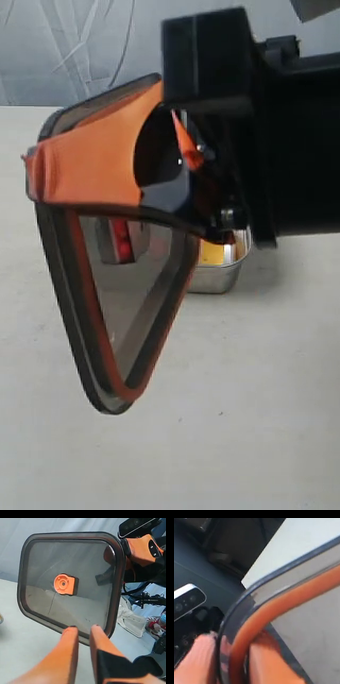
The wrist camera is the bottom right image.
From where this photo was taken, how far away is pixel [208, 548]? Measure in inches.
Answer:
approximately 78.5 inches
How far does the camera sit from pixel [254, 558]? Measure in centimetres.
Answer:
approximately 186.3 centimetres
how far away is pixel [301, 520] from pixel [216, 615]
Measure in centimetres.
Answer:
approximately 54.6 centimetres
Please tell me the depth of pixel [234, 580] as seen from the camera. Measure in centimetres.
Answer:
approximately 201.2 centimetres
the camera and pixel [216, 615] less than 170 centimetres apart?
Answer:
yes
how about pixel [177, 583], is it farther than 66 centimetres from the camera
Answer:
yes
